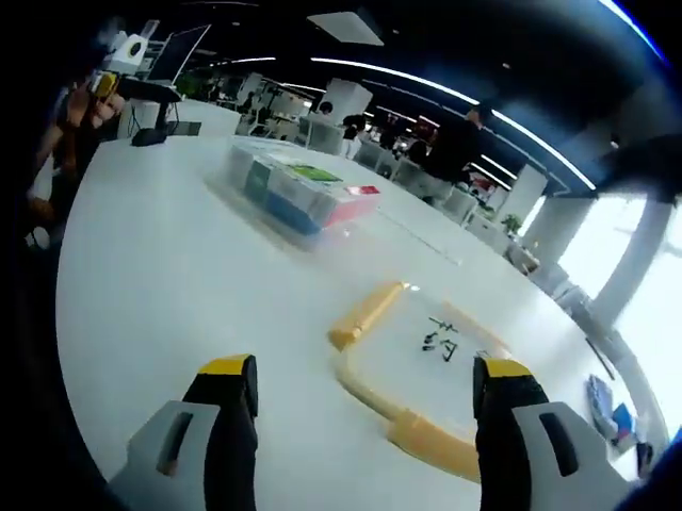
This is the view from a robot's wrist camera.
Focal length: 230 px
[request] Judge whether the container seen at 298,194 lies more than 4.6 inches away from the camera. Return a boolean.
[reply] True
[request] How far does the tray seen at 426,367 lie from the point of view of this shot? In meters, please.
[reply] 0.167 meters
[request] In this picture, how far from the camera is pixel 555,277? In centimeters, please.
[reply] 204.8 centimeters
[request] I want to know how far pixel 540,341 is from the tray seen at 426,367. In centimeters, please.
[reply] 40.3 centimeters
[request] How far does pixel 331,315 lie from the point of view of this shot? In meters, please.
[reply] 0.191 meters
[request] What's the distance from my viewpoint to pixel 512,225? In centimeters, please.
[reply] 330.5 centimeters
